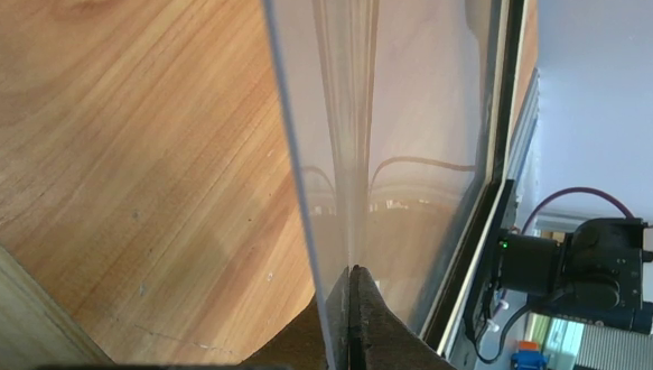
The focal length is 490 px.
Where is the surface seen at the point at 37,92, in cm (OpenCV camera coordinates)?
(-5.8, -1.8, 10.2)

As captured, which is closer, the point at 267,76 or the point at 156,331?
the point at 156,331

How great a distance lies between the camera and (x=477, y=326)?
1.594 feet

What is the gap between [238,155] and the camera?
0.156 metres

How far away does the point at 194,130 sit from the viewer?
0.139m

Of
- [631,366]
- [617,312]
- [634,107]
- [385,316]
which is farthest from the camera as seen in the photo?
[631,366]

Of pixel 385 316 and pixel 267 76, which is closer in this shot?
pixel 385 316

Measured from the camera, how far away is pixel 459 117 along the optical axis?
357mm

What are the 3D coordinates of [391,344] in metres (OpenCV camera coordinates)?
(0.012, 0.029, 0.085)

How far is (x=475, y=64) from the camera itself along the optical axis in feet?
1.218

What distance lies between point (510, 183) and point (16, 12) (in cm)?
53.7

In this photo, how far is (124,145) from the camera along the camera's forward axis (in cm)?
12.0

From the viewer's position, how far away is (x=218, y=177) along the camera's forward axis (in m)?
0.149

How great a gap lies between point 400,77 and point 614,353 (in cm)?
470.8

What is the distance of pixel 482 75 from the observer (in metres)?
0.392

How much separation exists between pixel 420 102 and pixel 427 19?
4.6 cm

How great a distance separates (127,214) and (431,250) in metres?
0.244

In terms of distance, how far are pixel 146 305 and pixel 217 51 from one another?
0.074 m

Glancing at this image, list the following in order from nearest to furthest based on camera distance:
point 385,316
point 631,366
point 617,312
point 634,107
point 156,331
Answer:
point 385,316
point 156,331
point 617,312
point 634,107
point 631,366

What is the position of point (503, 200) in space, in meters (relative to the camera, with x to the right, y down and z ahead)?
(0.198, 0.017, 0.533)

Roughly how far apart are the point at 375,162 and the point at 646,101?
0.596 metres

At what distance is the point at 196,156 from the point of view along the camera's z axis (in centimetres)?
14.1

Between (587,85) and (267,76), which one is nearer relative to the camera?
(267,76)
